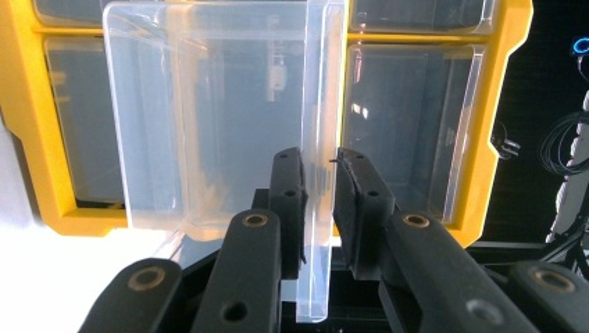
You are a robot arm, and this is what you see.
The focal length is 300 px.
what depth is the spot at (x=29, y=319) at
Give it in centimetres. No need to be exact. I'd say 21 cm.
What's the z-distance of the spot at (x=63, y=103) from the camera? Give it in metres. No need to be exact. The camera is 0.20 m from the spot at (x=63, y=103).
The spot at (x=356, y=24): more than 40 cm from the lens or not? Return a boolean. False
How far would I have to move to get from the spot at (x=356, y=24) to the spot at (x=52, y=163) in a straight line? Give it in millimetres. It's about 219 mm.
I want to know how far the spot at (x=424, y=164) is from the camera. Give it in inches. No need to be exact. Roughly 9 in.
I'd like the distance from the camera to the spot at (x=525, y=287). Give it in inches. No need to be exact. Approximately 2 in.
